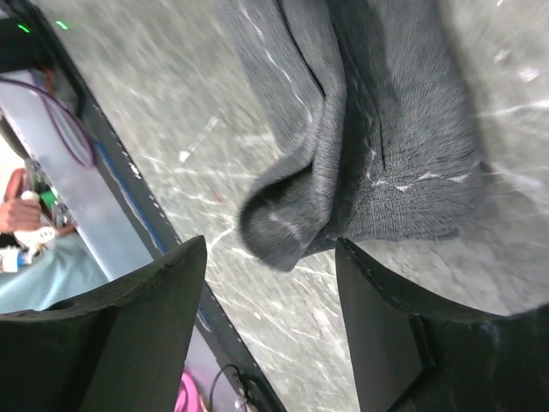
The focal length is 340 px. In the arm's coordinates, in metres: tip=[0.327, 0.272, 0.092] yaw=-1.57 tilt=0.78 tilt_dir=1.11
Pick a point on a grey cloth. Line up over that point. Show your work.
Grey cloth: pixel (357, 81)
Where the gripper would land: (291, 230)
Gap right in the image ~ 0.000 m
Gap up in the image ~ 0.060 m
Image right, in the arm's axes = (cos(yaw), sin(yaw)) = (cos(-1.57), sin(-1.57)) = (0.001, -1.000)
Image up, in the arm's axes = (-sin(yaw), cos(yaw)) = (1.000, 0.001)
Move = gap right * image right + gap up * image up = 0.000 * (0.001, -1.000) + 0.060 * (1.000, 0.001) = (0.060, 0.000) m
Goal = tip + move = (0.327, 0.272) + (0.060, 0.000) = (0.387, 0.272) m
Length of the move = sqrt(0.060**2 + 0.000**2) = 0.060 m
Lined up before the move (within 0.02 m)? 0.060 >= 0.02, so no
